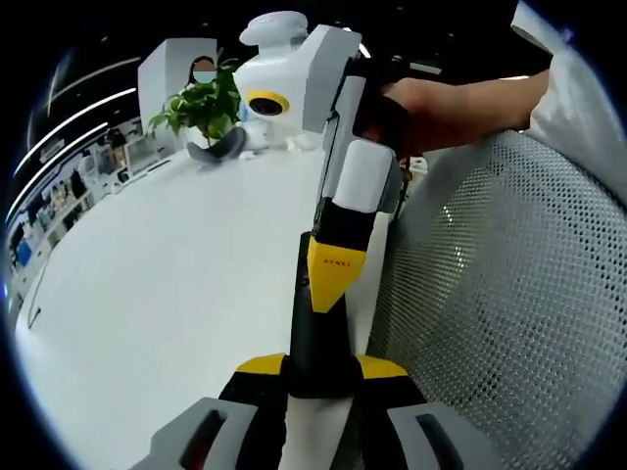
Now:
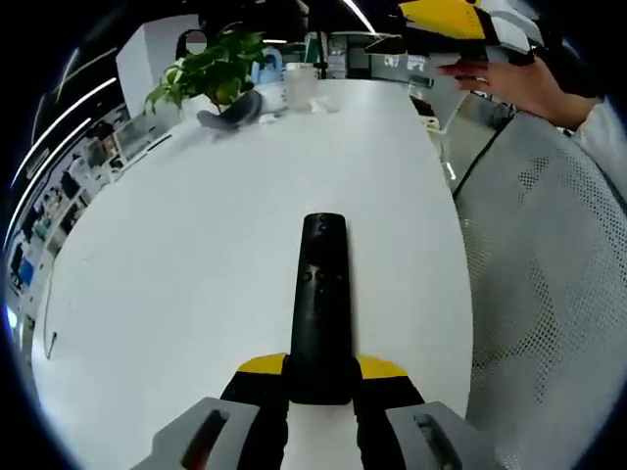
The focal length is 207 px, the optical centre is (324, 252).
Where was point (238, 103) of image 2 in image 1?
[225, 138]
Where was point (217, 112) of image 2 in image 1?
[206, 145]
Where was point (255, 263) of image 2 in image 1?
[185, 274]
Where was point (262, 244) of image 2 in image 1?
[195, 260]
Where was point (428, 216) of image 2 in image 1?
hidden
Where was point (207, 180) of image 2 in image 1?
[180, 206]
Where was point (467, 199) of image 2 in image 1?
[402, 226]
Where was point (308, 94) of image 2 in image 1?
[286, 133]
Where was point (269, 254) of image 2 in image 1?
[197, 268]
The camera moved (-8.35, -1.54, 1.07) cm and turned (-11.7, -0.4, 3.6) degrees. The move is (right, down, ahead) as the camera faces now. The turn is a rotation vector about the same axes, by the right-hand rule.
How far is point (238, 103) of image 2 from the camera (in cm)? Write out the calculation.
In image 1: (225, 138)
Lens distortion: too large to triangulate
Estimated depth ~ 41.2 cm
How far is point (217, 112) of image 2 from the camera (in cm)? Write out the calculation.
In image 1: (206, 145)
Lens distortion: too large to triangulate
Estimated depth ~ 41.9 cm
